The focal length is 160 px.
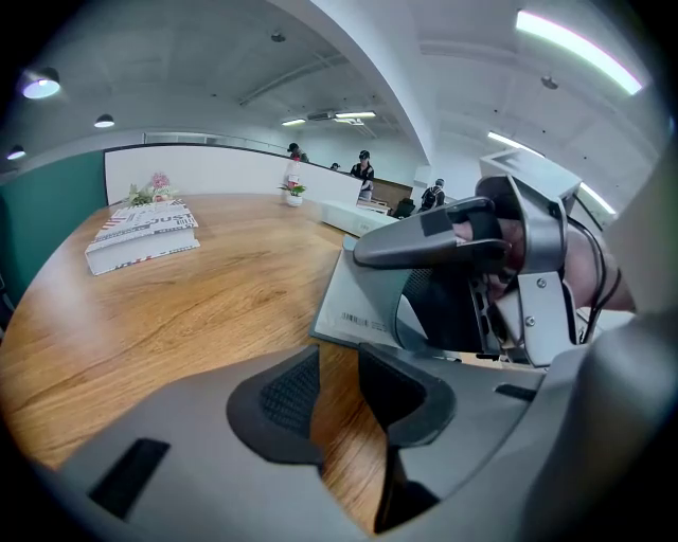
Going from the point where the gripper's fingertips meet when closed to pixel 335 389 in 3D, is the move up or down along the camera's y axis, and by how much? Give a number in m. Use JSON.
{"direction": "down", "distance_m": 0.029}

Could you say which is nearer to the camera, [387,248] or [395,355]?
[395,355]

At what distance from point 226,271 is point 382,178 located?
5059 millimetres

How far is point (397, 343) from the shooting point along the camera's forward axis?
0.135 meters

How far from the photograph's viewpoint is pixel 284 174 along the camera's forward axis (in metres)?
0.808

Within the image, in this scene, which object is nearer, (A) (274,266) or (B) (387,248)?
(B) (387,248)

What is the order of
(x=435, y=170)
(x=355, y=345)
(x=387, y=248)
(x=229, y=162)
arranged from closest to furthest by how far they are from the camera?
(x=387, y=248), (x=355, y=345), (x=229, y=162), (x=435, y=170)

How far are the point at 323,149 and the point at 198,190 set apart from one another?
17.960 feet

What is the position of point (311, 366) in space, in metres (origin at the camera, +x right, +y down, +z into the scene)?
(-0.015, 0.059, 0.085)

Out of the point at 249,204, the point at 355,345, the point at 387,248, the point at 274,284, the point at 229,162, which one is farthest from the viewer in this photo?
the point at 229,162

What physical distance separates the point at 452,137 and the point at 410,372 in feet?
17.032

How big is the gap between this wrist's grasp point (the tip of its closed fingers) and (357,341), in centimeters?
2.5

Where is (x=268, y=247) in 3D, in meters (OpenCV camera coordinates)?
(-0.113, -0.033, 0.248)

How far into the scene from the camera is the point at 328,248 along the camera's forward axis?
30.3 cm

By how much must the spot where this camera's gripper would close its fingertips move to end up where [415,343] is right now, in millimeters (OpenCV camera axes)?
(66, 19, 25)

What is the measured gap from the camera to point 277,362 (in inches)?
2.86

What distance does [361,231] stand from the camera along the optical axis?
15.47 inches

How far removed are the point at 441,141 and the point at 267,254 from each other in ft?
16.681

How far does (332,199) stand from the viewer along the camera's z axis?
4.036 feet

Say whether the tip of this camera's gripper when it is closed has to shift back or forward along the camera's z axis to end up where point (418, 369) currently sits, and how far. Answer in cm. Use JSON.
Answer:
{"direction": "back", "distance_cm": 4.9}

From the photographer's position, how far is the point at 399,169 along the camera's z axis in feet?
12.846

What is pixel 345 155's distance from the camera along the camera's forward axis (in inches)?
175.87

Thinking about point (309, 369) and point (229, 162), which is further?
point (229, 162)

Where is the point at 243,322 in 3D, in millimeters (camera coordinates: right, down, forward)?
(-79, 46, 119)

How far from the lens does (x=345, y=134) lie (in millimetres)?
4196

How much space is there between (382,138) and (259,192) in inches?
191.90

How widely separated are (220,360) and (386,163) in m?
5.217
